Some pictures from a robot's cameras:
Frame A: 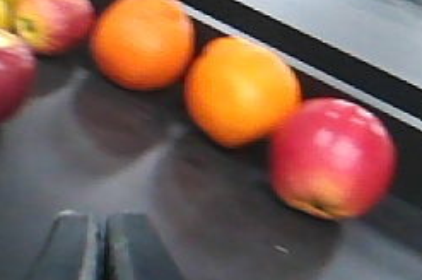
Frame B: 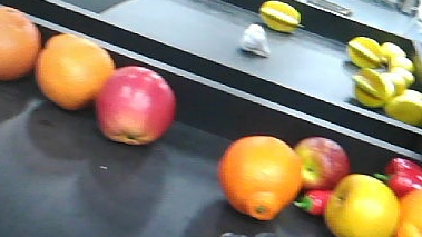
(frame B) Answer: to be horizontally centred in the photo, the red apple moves right.
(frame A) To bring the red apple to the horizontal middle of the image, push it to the left.
